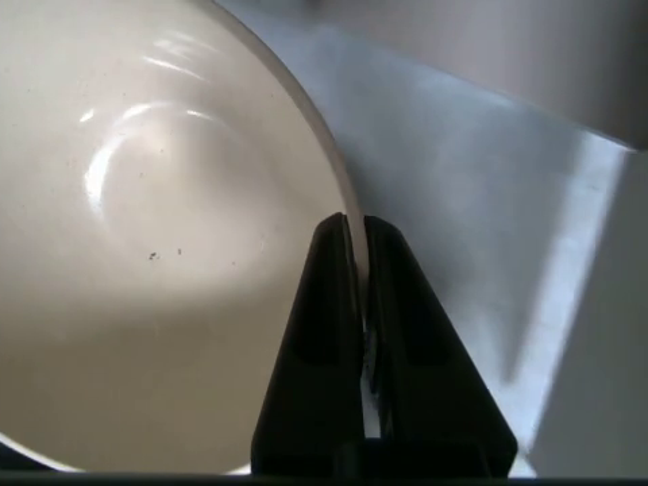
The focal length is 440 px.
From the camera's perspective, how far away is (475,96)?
610 millimetres

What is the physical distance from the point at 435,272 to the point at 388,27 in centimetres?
34.4

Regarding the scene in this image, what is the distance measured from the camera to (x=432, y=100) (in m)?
0.623

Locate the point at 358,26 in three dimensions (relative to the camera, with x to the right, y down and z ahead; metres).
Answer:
(0.038, -0.242, 0.492)

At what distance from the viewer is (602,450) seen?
42.3cm

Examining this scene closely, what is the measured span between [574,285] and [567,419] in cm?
22.1

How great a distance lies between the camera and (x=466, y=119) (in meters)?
0.622

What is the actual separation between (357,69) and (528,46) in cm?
23.2

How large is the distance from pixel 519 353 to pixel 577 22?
0.448 m

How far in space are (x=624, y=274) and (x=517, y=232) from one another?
0.200 metres

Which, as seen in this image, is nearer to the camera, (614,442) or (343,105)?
(614,442)

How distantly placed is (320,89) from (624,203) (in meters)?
0.406

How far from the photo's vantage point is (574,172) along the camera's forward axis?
0.616 m

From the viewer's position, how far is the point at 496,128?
61.9cm

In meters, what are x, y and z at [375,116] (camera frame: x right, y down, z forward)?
(0.074, -0.181, 0.635)

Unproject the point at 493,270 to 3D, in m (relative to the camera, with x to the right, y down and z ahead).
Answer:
(0.249, 0.041, 0.653)

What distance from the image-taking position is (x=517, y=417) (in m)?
0.684

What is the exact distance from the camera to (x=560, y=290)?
64.7cm

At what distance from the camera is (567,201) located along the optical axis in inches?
24.59

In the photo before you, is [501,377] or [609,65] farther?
[501,377]

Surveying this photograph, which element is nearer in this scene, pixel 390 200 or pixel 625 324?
pixel 625 324
